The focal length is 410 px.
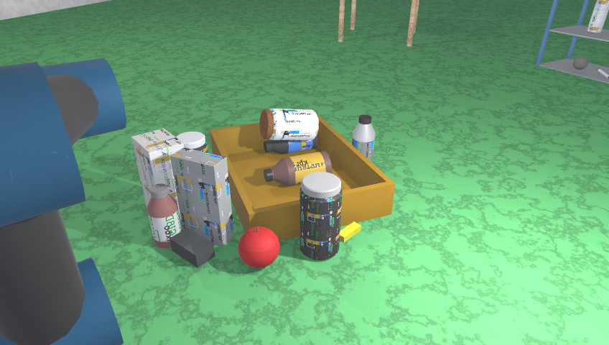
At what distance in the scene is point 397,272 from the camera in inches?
27.94

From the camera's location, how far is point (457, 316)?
62.6 centimetres

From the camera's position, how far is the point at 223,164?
708 millimetres

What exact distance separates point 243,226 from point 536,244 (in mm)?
561

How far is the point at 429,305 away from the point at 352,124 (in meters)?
0.726

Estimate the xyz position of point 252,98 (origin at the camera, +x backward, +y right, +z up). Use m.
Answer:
(-1.487, -0.188, 0.269)

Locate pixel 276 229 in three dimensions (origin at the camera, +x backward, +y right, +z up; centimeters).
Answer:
(-76.5, -5.3, -10.6)

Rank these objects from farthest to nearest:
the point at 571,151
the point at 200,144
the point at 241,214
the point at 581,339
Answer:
the point at 571,151, the point at 200,144, the point at 241,214, the point at 581,339

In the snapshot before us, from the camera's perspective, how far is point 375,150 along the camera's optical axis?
112.0cm

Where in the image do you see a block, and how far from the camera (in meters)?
(350, 231), 0.787 meters

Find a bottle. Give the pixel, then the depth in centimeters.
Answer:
(163, 215), 72.8 centimeters

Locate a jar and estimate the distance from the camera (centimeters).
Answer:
(319, 215), 68.0 centimeters

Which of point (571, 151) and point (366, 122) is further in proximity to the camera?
point (571, 151)

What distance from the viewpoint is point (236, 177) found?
33.13 inches

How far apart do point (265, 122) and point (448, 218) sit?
46.8cm

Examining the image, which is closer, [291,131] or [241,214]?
[241,214]

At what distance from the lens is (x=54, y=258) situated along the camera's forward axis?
0.331 m

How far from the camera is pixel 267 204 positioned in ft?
2.900

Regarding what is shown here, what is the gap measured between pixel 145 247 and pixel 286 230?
262 mm

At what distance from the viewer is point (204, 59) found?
196.7cm
